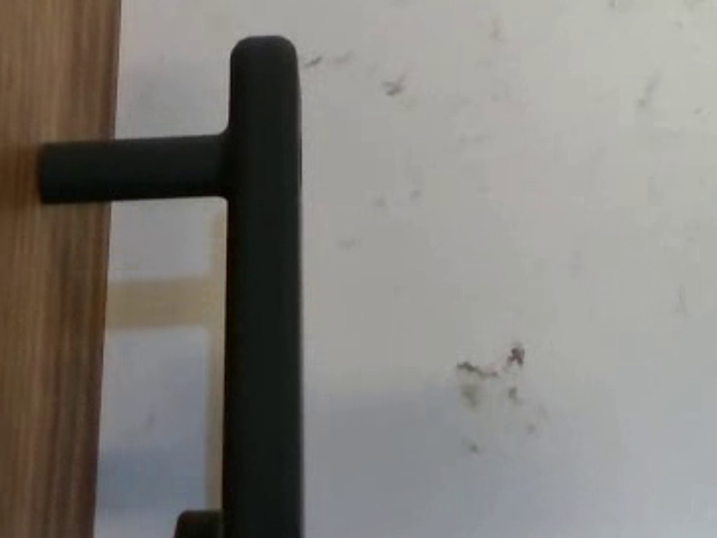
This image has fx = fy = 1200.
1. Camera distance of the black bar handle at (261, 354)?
8.8 inches
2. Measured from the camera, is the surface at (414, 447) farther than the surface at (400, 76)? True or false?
false
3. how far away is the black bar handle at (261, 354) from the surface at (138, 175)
2.0 inches
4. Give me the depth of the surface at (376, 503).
11.1 inches
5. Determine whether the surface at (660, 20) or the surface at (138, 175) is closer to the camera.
the surface at (138, 175)
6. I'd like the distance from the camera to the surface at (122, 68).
13.4 inches
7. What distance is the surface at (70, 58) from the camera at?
11.1 inches
